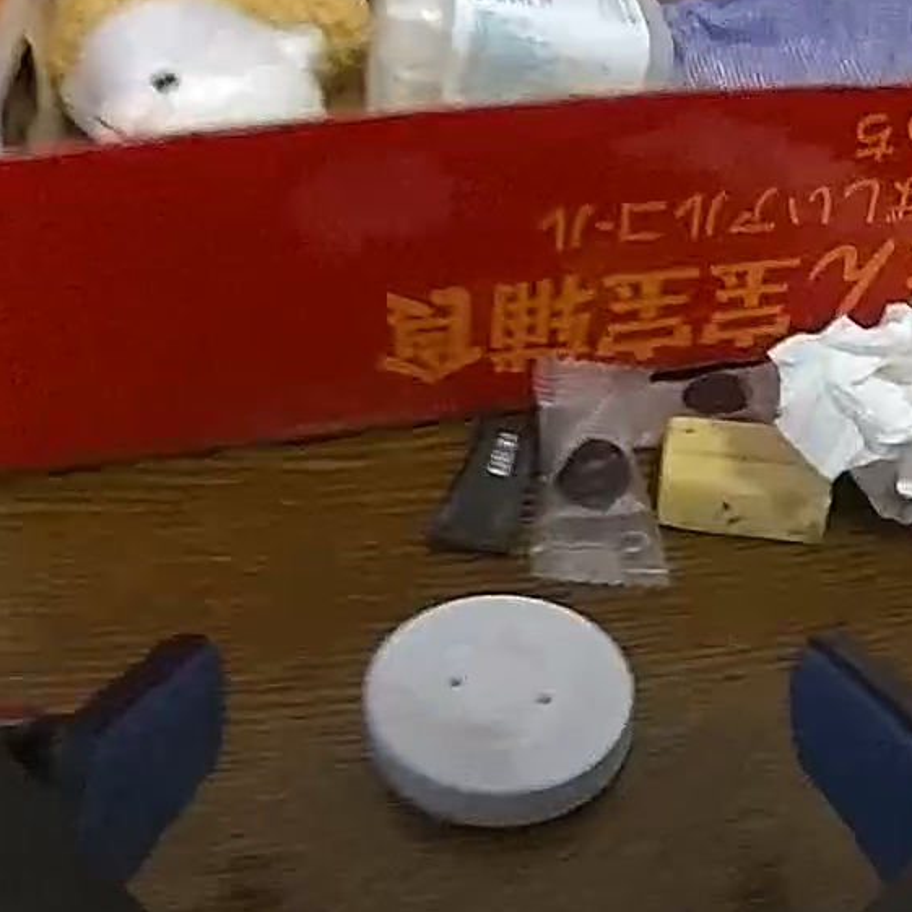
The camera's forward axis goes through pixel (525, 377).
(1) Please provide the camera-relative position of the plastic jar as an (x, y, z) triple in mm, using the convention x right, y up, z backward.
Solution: (0, 89, -322)
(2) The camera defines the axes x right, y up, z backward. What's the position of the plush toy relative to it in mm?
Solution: (-84, 83, -307)
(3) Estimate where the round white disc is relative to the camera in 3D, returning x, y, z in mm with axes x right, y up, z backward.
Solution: (-2, -52, -174)
